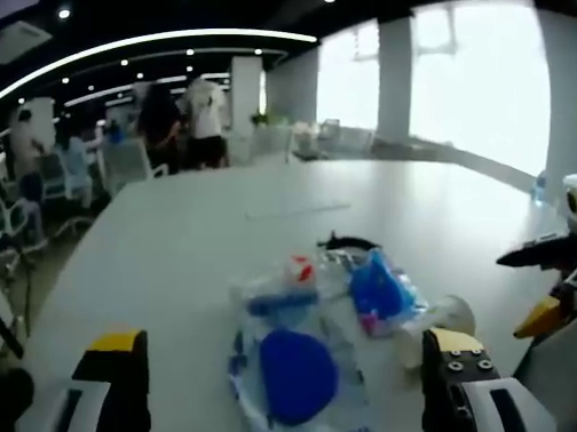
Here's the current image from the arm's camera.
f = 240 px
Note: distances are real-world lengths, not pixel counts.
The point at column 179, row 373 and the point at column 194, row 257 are two hundred thirty-six millimetres apart.
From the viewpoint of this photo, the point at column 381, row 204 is six hundred eighty-eight millimetres away.
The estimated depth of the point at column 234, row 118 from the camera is four thousand nine hundred seventy-five millimetres.
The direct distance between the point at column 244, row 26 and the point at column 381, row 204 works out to four thousand three hundred eight millimetres.
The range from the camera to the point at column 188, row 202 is six hundred seventy-one millimetres.
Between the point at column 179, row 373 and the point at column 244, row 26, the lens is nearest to the point at column 179, row 373.
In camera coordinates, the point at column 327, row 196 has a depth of seven hundred thirty millimetres.
